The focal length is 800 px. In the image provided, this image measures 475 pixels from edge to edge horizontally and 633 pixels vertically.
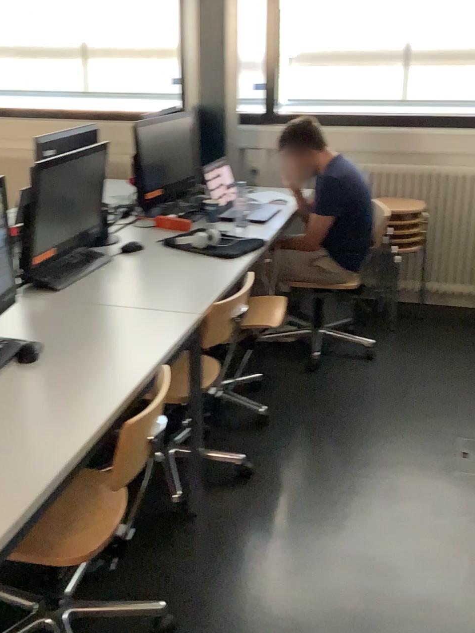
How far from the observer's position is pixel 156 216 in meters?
3.65

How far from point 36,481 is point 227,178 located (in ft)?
8.43

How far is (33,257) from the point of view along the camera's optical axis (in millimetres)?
2818

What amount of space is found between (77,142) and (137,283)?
0.55 metres

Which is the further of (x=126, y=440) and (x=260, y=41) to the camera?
(x=260, y=41)

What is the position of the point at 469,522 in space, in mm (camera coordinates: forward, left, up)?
(2747, -784, -695)

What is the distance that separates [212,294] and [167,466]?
0.66m

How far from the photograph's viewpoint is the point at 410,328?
454 cm

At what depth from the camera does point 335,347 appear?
421 cm

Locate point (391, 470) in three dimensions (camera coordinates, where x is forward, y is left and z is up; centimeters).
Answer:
(306, -58, -58)

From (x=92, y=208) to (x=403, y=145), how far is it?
91.3 inches

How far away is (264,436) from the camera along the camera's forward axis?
130 inches

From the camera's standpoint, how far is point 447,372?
3939 mm

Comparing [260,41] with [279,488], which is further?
[260,41]

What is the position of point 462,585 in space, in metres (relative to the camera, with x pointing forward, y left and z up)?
(2.43, -0.67, -0.80)

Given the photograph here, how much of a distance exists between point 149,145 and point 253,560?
2.05m

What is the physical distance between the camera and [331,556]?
101 inches

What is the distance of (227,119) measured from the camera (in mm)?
4535

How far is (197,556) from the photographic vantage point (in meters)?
2.54

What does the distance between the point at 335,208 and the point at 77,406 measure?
7.06 feet
